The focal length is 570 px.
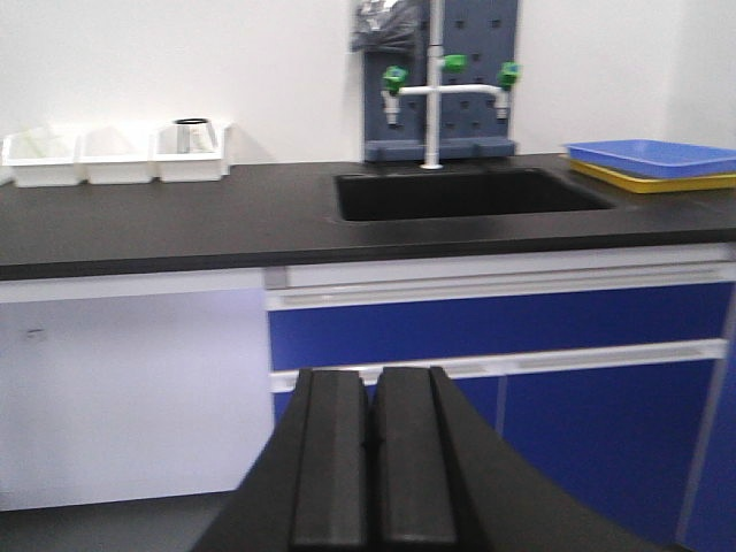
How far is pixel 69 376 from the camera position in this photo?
49.56 inches

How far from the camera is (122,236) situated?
91.5 centimetres

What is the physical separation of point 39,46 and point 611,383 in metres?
1.474

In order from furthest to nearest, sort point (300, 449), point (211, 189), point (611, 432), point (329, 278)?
1. point (211, 189)
2. point (611, 432)
3. point (329, 278)
4. point (300, 449)

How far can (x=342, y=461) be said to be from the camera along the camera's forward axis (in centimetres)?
8.7

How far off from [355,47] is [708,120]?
890 millimetres

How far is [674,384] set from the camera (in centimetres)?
102.1

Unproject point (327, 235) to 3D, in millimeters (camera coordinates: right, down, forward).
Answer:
(-63, -35, 903)

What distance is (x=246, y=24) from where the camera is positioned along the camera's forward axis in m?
1.414

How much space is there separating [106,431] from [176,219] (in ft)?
2.010

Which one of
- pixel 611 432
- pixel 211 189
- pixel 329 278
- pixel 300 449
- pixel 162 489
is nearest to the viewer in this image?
pixel 300 449

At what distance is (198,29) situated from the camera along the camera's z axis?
1.408 m

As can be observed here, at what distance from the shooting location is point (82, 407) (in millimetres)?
1285

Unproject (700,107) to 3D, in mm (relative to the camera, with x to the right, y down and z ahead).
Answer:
(841, -377, 1445)

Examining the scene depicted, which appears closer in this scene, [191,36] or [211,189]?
[211,189]

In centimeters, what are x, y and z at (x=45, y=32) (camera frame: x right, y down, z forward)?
(-77.2, -54.0, 137.9)

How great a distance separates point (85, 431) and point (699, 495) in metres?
1.299

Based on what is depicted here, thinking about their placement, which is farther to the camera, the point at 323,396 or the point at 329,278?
the point at 329,278

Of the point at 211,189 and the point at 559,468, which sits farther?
the point at 211,189

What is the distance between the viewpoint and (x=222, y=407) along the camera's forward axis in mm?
1320

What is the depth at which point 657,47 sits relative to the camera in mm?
1517

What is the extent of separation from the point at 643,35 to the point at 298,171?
972 millimetres

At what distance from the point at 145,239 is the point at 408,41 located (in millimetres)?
816
